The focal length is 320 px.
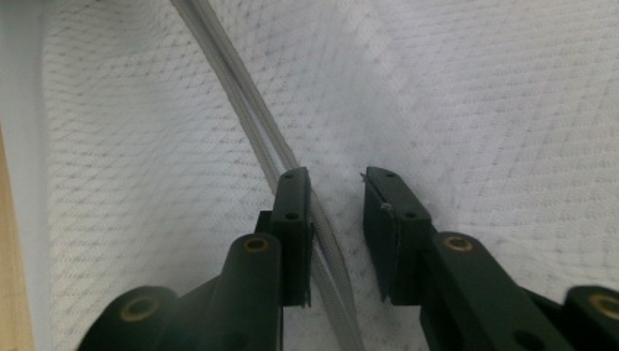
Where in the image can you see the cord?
(241,81)

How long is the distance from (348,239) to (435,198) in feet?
0.143

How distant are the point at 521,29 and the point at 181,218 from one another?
0.561 ft

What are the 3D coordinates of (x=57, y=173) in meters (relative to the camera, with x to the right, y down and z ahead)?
(-0.113, -0.001, 0.141)

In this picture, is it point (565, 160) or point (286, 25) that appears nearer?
point (565, 160)

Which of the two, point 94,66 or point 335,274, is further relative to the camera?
point 94,66

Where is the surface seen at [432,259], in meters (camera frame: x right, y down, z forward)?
(0.026, 0.018, 0.066)

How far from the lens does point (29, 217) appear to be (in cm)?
13.8

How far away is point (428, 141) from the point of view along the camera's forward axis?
0.419ft

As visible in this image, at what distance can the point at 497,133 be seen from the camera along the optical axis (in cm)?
12.6

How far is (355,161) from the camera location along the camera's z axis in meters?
0.121

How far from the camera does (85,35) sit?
0.178 m

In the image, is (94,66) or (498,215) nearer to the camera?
(498,215)

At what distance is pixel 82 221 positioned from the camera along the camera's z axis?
5.17 inches

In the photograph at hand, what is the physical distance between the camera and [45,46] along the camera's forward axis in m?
0.177

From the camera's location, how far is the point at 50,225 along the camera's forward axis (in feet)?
0.433

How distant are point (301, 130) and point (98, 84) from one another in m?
0.112

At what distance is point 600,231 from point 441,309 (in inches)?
3.35
